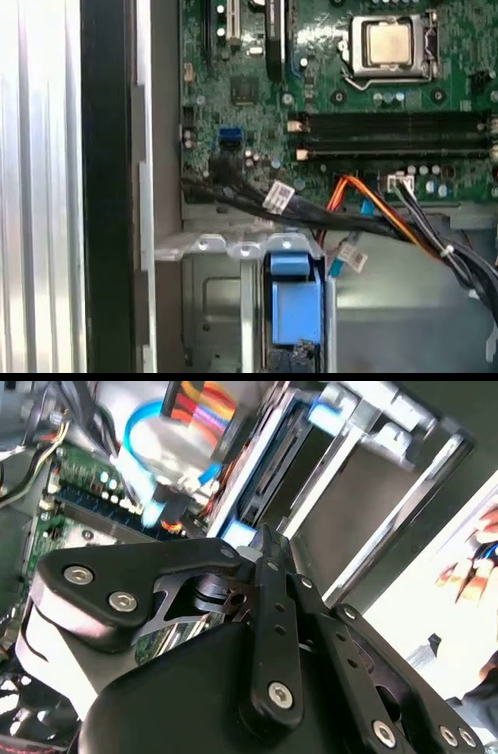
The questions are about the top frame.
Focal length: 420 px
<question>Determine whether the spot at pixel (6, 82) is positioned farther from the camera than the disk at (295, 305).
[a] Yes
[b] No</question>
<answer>[a] Yes</answer>
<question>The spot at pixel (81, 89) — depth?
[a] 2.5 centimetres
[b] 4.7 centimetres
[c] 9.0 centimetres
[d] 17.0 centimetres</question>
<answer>[d] 17.0 centimetres</answer>
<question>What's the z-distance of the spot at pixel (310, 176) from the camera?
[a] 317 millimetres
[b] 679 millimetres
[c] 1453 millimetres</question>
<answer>[a] 317 millimetres</answer>
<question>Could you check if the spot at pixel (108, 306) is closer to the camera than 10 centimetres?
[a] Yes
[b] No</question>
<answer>[b] No</answer>
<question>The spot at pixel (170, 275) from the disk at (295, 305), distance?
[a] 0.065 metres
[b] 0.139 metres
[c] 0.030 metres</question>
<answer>[b] 0.139 metres</answer>
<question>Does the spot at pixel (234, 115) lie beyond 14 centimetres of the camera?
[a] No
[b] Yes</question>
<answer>[b] Yes</answer>
